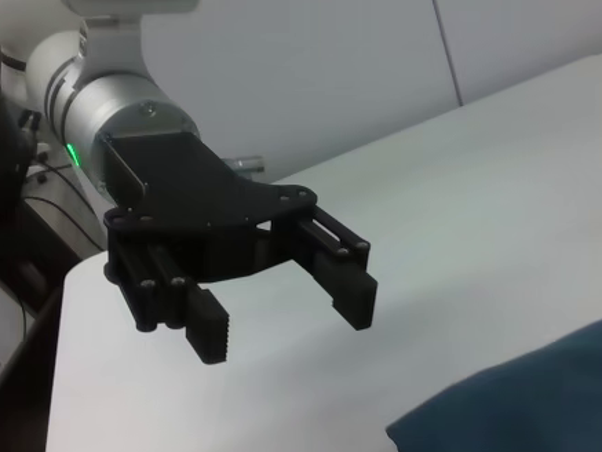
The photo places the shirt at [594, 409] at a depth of 41 cm.
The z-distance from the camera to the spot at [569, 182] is 64 cm.
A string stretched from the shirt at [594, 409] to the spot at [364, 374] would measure 14 cm.
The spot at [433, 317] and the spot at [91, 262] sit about 41 cm from each other.
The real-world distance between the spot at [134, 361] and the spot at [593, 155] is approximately 39 cm.
